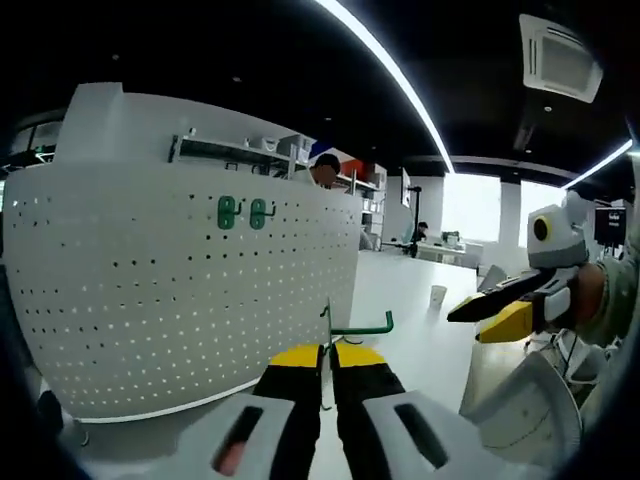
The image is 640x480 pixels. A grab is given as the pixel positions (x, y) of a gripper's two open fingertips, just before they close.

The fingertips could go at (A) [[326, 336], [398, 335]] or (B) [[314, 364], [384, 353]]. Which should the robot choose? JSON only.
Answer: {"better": "A", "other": "finger_hits_object"}

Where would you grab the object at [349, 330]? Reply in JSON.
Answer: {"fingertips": [[362, 324], [377, 349]]}

